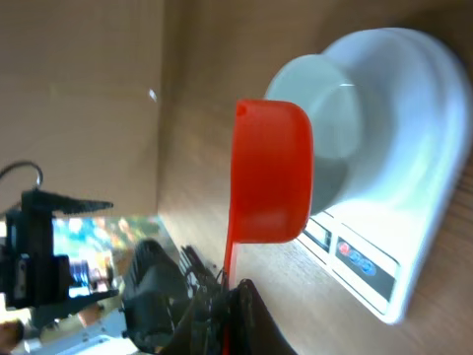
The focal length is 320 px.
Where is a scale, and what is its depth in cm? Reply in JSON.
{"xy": [381, 92], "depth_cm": 22.3}
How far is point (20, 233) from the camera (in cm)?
32.6
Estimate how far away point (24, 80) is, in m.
0.84
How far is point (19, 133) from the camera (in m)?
0.87
